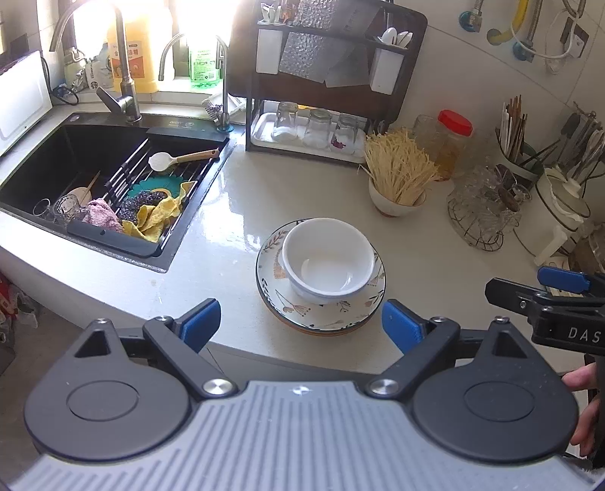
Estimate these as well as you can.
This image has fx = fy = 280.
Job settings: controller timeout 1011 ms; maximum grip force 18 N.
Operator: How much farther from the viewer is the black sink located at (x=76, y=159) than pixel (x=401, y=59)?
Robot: The black sink located at (x=76, y=159) is 31.7 centimeters farther back.
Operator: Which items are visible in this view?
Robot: A white bowl, a patterned plate, a sink, a tap, a white spoon, cloths, drinking glasses, a red-lidded jar, a bowl of pale sticks and bottles are visible.
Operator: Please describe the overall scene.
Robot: The scene is a kitchen counter beside a bright window, with a sink on the left holding cloths and other washing-up items. A bowl stacked on a plate sits near the middle, while glasses, utensils and containers are arranged towards the back and right. Dark robotic parts with blue pads occupy the foreground, and part of a person's hand is visible at the right edge.
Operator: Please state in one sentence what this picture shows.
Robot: The picture shows a robot's gripper with blue-tipped jaws in front of a kitchen counter, on which a white bowl rests on a patterned plate.
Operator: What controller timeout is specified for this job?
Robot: The specified controller timeout is 1011 ms.
